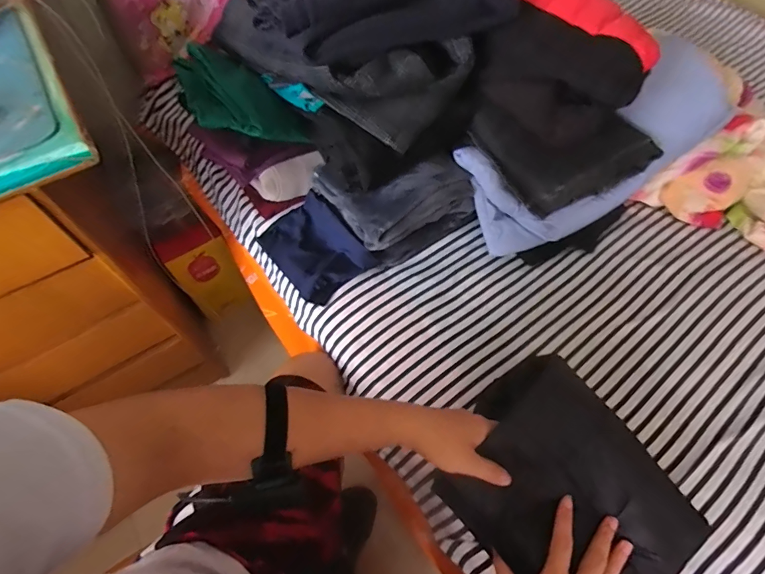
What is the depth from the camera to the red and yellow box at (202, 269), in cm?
105.8
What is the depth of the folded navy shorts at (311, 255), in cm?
75.0
